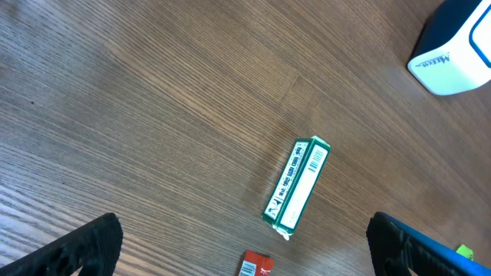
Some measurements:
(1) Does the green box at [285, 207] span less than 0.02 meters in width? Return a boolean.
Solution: false
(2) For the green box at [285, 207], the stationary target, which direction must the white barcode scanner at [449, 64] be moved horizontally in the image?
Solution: left
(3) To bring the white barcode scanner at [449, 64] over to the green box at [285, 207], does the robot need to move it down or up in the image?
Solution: down
